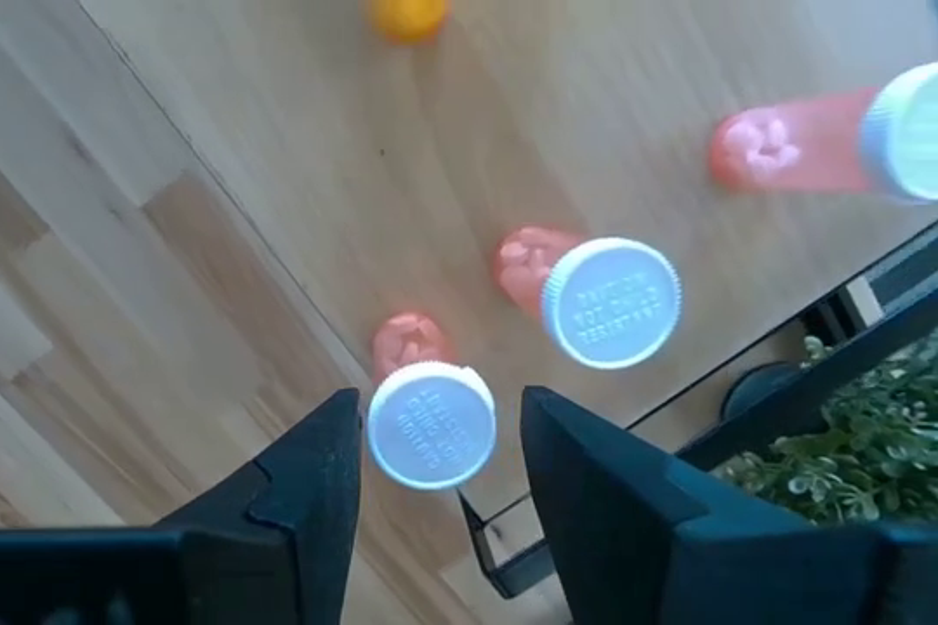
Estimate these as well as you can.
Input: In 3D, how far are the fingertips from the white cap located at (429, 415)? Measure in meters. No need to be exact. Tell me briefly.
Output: Looks like 0.01 m.
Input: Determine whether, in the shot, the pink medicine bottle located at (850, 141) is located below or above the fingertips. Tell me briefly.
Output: The pink medicine bottle located at (850, 141) appears above the fingertips in the shot.
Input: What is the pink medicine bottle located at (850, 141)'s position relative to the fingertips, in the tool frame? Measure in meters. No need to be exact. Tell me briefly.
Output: The move is 0.08 m to the right, 0.05 m up and 0.03 m forward.
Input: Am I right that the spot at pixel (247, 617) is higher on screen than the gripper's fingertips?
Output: No.
